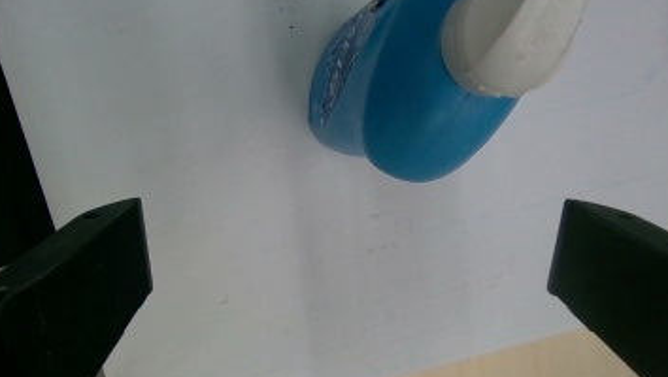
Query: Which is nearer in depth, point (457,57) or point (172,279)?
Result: point (457,57)
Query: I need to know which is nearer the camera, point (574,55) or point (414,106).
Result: point (414,106)
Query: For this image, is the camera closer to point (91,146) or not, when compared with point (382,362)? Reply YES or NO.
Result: YES
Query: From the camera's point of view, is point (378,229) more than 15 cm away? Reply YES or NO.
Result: YES
